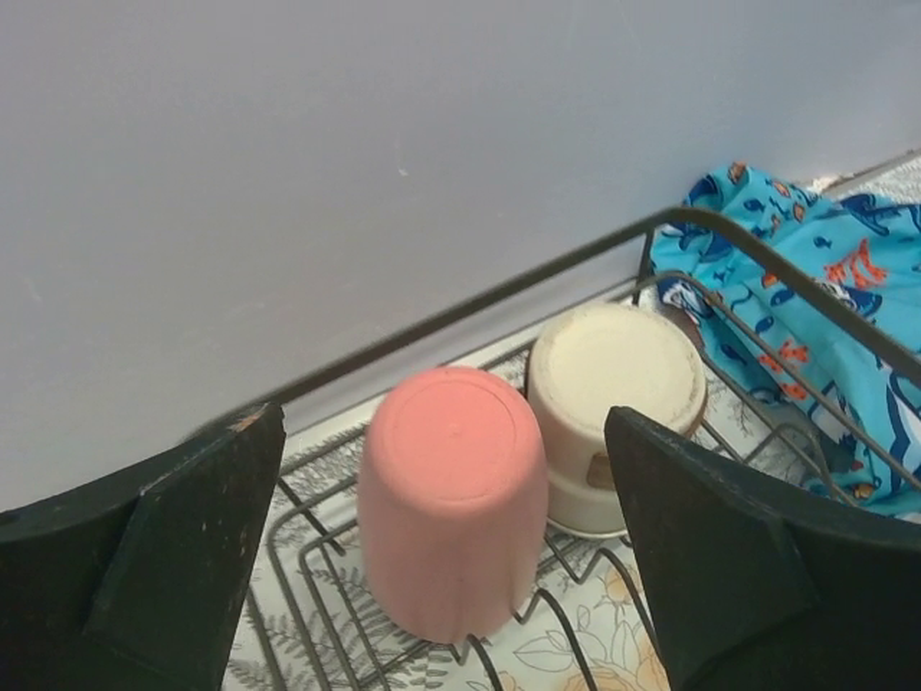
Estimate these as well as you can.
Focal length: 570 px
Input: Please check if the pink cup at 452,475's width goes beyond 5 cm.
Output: yes
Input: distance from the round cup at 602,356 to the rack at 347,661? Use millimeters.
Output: 175 mm
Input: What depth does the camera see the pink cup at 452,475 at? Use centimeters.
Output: 16.5 cm
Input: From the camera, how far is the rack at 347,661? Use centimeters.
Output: 25.0 cm
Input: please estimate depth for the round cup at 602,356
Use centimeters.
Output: 21.3 cm
